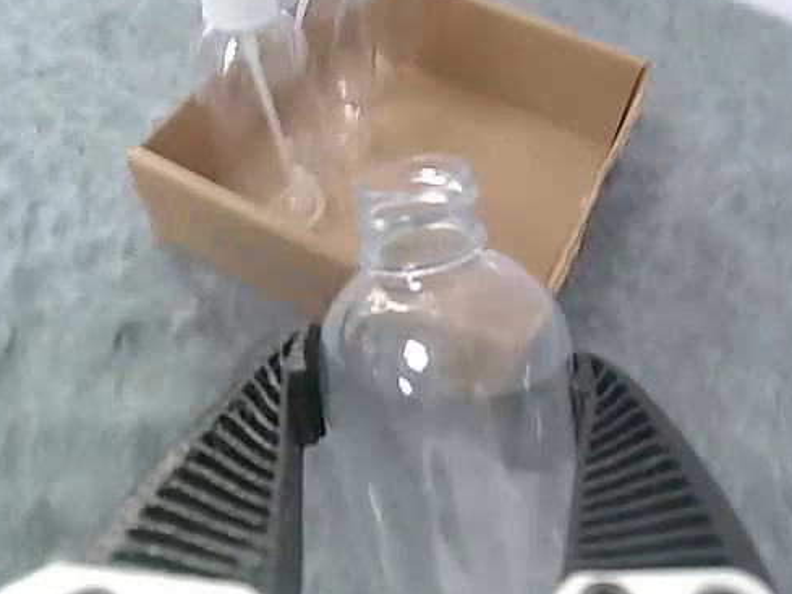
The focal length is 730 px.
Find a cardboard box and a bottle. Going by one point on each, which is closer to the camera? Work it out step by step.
Cardboard box: pixel (493, 86), depth ≈ 36.3 cm
Bottle: pixel (439, 473), depth ≈ 11.9 cm
Compare the depths: 11.9 < 36.3
Closer to the camera: bottle
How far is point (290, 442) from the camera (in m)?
0.106
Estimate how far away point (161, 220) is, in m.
0.286
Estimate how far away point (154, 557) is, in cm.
7.9
